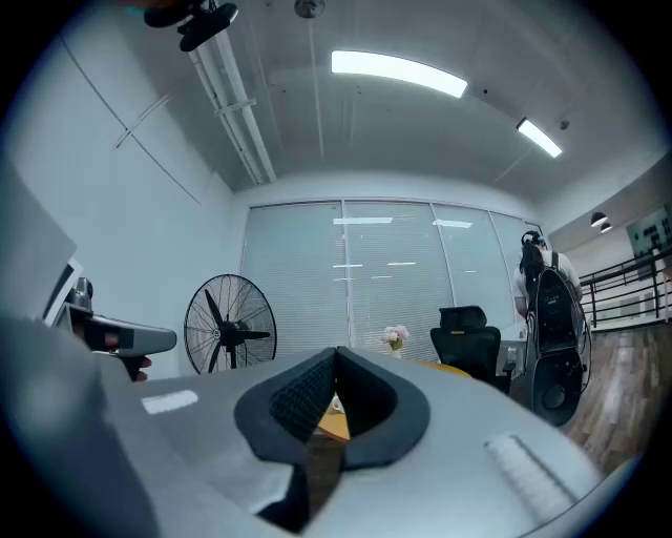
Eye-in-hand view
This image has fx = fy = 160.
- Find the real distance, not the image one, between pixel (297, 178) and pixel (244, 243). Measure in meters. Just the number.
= 1.025
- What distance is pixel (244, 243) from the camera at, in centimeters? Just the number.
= 157.2
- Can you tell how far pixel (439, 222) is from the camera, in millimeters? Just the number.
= 1696
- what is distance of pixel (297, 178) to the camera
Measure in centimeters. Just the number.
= 180.0
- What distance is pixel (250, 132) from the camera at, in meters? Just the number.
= 1.125
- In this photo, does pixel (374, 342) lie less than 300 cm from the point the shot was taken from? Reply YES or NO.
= YES.
